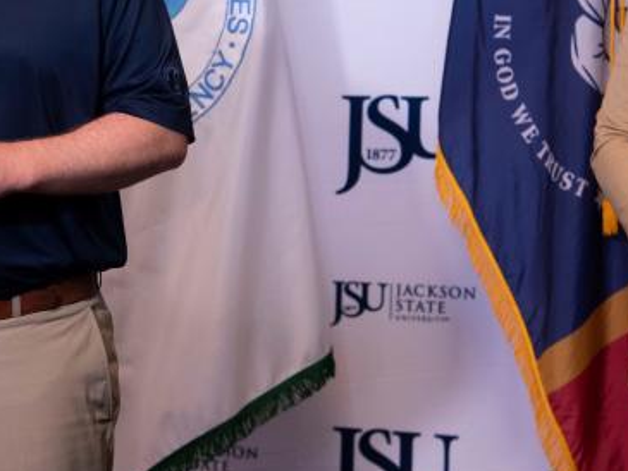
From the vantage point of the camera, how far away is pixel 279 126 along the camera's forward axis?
2.94m

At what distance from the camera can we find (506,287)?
2.82 meters

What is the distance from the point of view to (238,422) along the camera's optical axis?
2888 millimetres

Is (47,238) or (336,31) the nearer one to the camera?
(47,238)

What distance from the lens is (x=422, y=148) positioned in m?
3.21

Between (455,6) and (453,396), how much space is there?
3.03ft

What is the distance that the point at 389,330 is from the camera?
325 centimetres

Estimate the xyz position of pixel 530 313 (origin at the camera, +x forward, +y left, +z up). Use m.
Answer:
(2.83, -0.42, -0.15)

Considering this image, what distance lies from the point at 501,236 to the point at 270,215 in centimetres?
47

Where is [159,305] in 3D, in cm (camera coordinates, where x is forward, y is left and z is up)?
(288, 32, -14)

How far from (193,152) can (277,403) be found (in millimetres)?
539

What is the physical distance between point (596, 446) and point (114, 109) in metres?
1.38

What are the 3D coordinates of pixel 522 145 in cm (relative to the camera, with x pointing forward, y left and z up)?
(281, -40, 18)

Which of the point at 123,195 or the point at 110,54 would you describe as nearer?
the point at 110,54

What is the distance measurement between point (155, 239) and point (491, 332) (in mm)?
814

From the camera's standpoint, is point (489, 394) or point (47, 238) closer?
point (47, 238)

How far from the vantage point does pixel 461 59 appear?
280 centimetres

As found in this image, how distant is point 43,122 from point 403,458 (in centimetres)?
163

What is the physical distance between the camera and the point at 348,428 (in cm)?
327

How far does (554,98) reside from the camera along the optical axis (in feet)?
9.20

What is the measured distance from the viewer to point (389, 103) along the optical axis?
322cm
